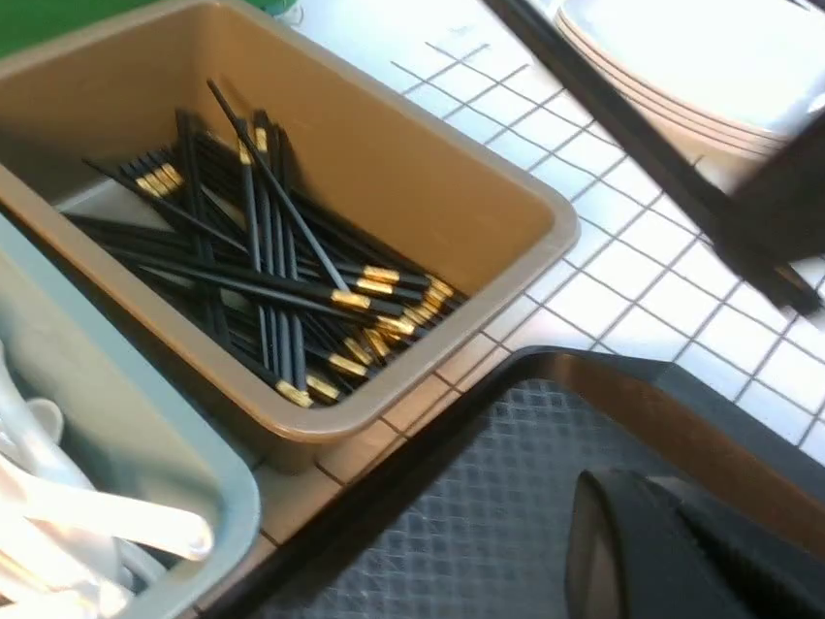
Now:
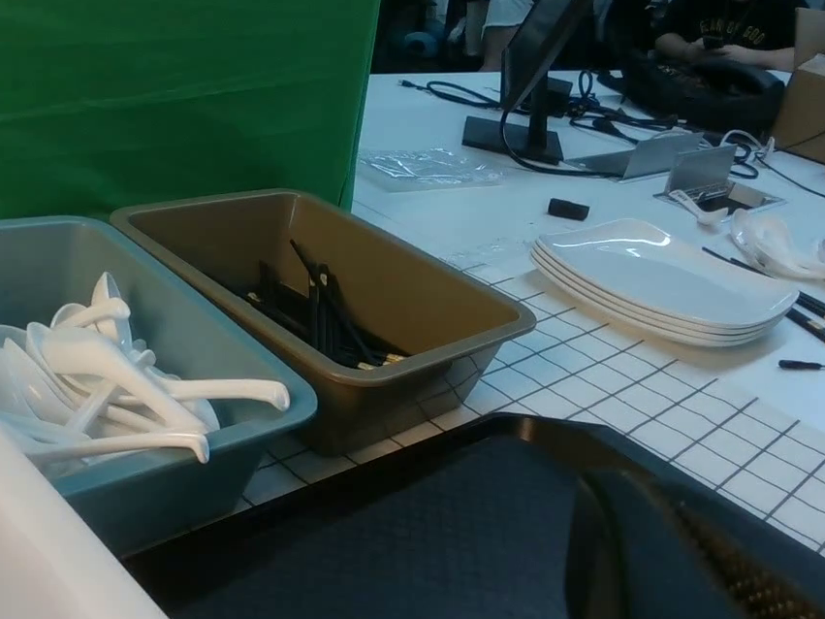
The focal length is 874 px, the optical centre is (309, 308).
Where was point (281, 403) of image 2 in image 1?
[200, 547]
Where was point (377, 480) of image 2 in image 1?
[363, 512]
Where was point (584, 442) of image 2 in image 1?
[639, 390]
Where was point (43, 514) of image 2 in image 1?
out of view
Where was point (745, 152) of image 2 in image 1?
out of view
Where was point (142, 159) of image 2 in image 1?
out of view
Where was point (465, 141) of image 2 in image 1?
out of view
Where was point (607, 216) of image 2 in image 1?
out of view
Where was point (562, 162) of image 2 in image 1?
out of view
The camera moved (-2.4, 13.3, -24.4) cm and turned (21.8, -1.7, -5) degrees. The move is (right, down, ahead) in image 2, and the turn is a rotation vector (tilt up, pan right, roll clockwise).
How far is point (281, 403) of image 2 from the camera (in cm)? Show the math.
In image 1: (200, 547)
Lens distortion: small
Corrected for the turn = (200, 547) rotated by (-21.8, 1.7, 5) degrees = (166, 954)
Disparity in y = 954 - 403 = 551 px
Pixels from centre = 954 - 308 = 646 px
Depth = (focal length × move down - pixels from centre × move ahead) / disparity = (874 × 13.3 - 646 × (-24.4)) / 551 = (11624.2 - (-15762.4)) / 551 = 27386.6 / 551 = 49.7 cm
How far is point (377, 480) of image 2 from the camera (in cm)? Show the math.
In image 1: (363, 512)
Lens distortion: small
Corrected for the turn = (363, 512) rotated by (-21.8, 1.7, 5) degrees = (364, 926)
Disparity in y = 926 - 480 = 446 px
Pixels from centre = 926 - 308 = 618 px
Depth = (focal length × move down - pixels from centre × move ahead) / disparity = (874 × 13.3 - 618 × (-24.4)) / 446 = (11624.2 - (-15079.2)) / 446 = 26703.4 / 446 = 59.9 cm
